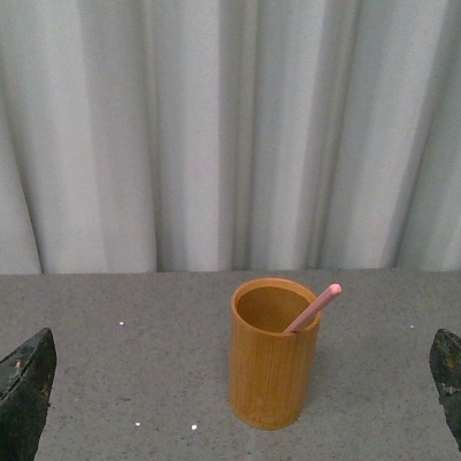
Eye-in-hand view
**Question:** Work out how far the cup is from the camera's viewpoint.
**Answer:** About 399 mm.

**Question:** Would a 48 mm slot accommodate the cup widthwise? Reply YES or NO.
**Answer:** NO

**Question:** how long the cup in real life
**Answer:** Somewhere around 147 mm.

